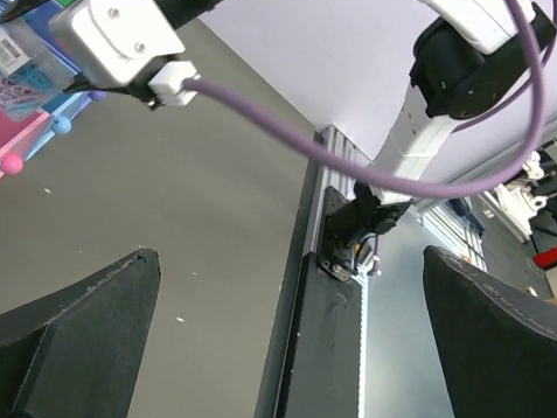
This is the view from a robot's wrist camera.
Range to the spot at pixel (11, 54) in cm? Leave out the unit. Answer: 31
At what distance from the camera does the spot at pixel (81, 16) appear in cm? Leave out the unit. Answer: 21
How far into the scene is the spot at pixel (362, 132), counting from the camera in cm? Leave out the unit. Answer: 100
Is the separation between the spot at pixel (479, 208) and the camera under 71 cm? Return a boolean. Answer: False
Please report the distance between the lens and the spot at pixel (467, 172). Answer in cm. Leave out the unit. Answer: 101
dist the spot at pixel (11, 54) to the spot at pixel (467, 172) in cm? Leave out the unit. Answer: 93
